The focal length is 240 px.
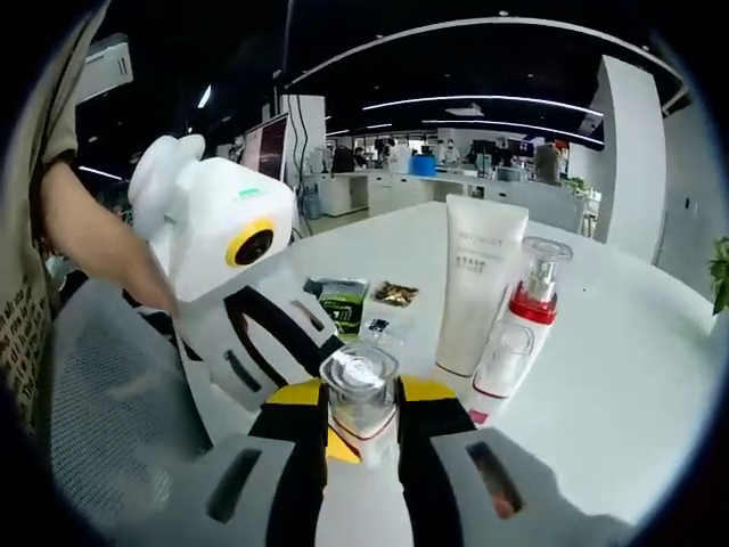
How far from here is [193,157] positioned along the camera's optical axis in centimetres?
8.1

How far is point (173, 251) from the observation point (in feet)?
0.25

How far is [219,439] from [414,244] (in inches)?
22.15

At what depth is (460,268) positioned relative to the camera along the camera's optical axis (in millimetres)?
166

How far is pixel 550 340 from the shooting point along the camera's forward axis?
25.2cm

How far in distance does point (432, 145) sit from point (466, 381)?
5583 mm

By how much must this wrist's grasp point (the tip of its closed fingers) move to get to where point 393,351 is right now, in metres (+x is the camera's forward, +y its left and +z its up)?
(0.148, -0.025, -0.040)

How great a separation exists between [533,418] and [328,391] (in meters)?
0.22

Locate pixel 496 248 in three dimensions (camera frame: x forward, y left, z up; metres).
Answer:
(0.147, -0.092, 0.016)

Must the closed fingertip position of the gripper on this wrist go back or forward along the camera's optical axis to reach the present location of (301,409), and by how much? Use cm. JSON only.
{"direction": "back", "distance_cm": 5.1}

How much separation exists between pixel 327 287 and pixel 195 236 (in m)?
0.35

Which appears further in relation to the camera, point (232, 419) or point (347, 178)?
point (347, 178)

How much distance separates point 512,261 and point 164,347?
16.80 inches

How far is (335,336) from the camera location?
15.1cm

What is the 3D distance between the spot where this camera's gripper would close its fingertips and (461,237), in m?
0.10

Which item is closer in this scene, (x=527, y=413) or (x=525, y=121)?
(x=527, y=413)

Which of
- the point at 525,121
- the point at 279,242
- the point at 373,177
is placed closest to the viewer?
the point at 279,242

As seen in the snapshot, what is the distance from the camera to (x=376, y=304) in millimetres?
366

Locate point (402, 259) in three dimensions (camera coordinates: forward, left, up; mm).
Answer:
(515, -86, 28)

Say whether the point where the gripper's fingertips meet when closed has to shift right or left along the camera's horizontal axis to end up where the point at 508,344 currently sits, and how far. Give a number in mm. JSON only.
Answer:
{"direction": "right", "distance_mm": 72}

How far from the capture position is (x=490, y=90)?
297.7cm

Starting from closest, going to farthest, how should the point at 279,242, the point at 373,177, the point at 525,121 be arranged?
the point at 279,242 < the point at 373,177 < the point at 525,121

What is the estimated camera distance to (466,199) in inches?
5.90

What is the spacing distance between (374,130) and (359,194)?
242.0 cm

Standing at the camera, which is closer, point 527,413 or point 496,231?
point 496,231

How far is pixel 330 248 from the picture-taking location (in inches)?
23.22

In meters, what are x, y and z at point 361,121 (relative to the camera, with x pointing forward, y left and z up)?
(4.759, 0.029, 3.483)
